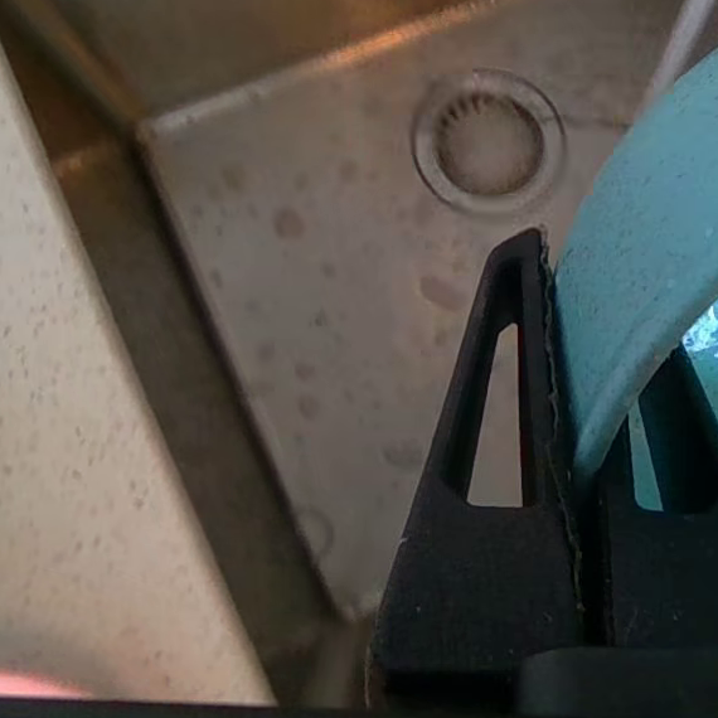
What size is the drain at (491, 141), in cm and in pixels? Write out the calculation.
Real size ~ 11.4 cm
Edges: (412, 141), (562, 141)
Apparent size = 562 - 412 = 150 px
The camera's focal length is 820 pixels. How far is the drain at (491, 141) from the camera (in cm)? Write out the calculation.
Distance from the camera = focal length * real size / apparent size = 820 * 11.4 / 150 = 62.3 cm
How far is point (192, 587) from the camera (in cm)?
32.9
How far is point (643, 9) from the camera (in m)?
0.65
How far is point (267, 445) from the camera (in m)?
0.55
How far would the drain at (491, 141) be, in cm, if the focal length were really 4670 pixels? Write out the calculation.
Distance from the camera = focal length * real size / apparent size = 4670 * 11.4 / 150 = 354.9 cm
